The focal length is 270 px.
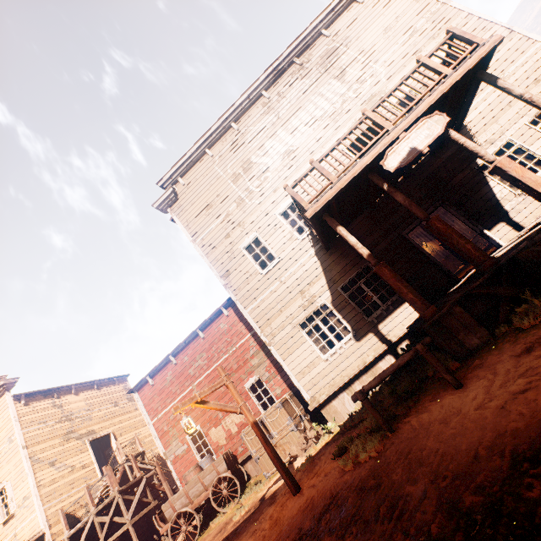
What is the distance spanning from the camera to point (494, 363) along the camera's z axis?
4559 millimetres

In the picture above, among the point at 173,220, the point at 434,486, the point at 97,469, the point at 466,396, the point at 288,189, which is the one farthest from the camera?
the point at 97,469

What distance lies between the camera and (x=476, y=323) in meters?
5.75

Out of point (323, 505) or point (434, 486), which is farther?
point (323, 505)

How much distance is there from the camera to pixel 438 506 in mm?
2713

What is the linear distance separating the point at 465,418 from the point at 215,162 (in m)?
12.6

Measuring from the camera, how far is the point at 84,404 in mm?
18328

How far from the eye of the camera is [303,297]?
32.7 ft

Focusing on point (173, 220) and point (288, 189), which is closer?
point (288, 189)

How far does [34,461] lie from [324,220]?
19064mm

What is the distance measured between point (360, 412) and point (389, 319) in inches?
118

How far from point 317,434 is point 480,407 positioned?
588 centimetres

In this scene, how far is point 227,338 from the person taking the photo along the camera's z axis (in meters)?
13.8

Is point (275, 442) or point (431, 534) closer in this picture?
point (431, 534)

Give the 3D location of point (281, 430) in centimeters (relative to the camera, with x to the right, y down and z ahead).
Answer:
(42, 596, 1007)

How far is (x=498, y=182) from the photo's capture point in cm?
865

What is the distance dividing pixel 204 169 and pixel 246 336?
8333 mm

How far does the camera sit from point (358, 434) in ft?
20.2

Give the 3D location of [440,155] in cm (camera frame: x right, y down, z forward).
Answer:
(593, -399, 942)

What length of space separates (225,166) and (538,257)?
11209mm

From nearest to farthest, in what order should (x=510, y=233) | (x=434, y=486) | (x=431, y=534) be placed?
1. (x=431, y=534)
2. (x=434, y=486)
3. (x=510, y=233)

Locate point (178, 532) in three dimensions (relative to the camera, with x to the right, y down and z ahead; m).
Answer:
(-5.04, 14.43, 14.88)

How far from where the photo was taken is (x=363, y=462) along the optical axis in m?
4.95
